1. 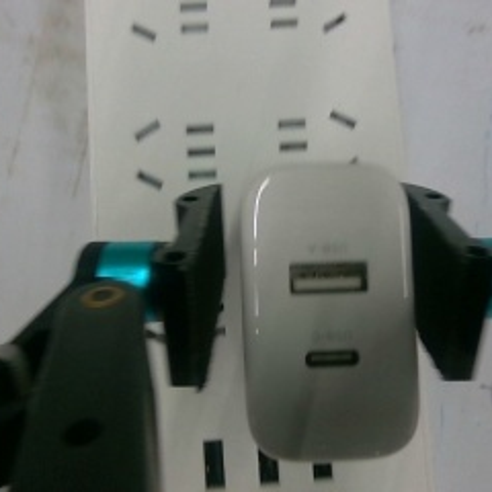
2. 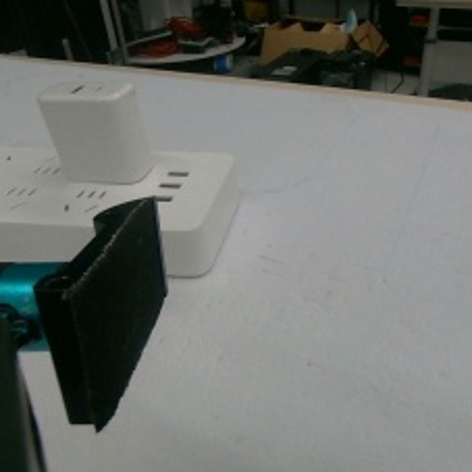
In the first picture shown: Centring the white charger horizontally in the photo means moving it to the left.
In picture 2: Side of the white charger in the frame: left.
